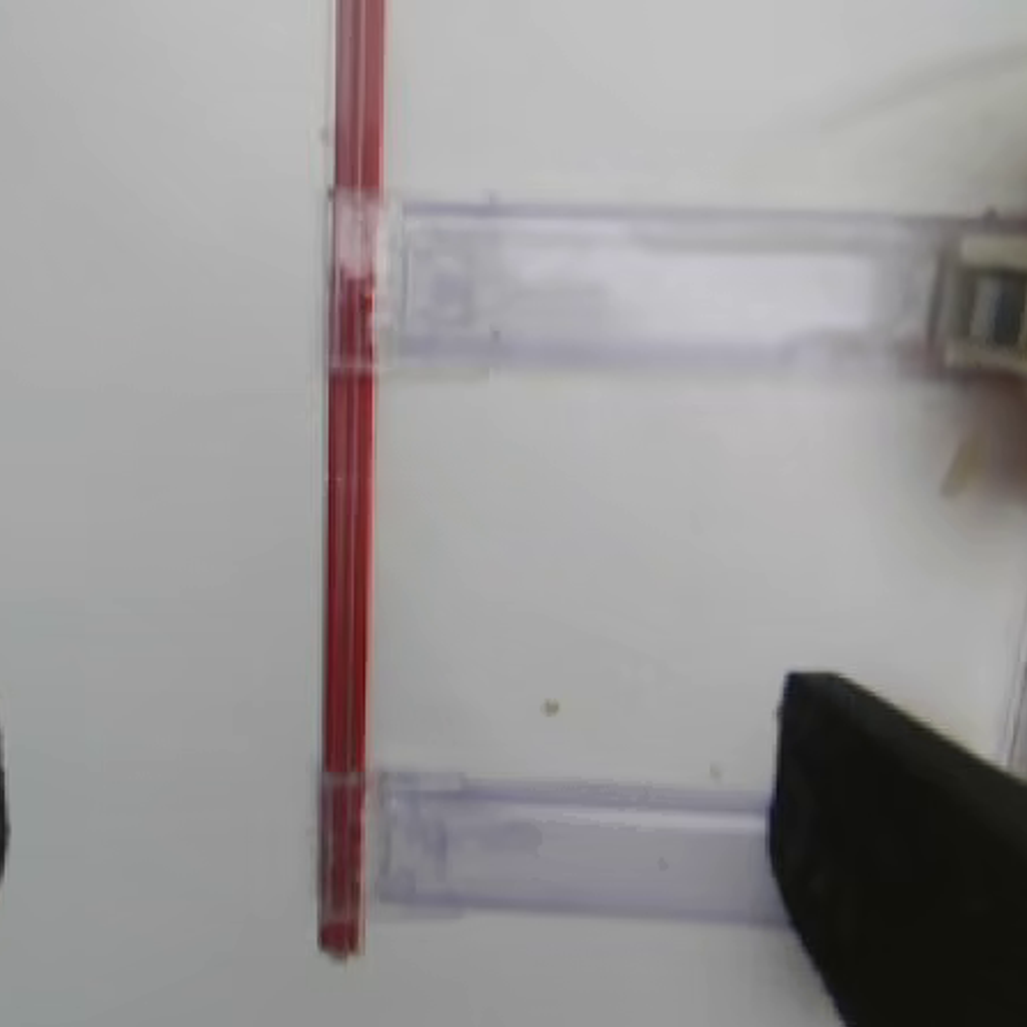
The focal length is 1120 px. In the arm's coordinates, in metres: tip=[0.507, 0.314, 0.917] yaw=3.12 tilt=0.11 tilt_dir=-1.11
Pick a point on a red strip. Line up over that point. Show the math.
Red strip: pixel (350, 757)
Where the gripper would land: (413, 449)
Gap right in the image ≈ -0.015 m
Gap up in the image ≈ -0.080 m
Image right, in the arm's axes = (cos(yaw), sin(yaw)) = (cos(3.12), sin(3.12)) = (-1.000, 0.022)
Image up, in the arm's axes = (-sin(yaw), cos(yaw)) = (-0.022, -1.000)
Move = gap right · image right + gap up · image up = -0.015 · (-1.000, 0.022) + (-0.080) · (-0.022, -1.000) = (0.017, 0.080) m
Target = tip + move = (0.507, 0.314) + (0.017, 0.080) = (0.524, 0.394) m
Distance to move = √(0.017² + 0.080²) = 0.082 m
Already lined up (within 0.02 m)? 0.082 ≥ 0.02, so no
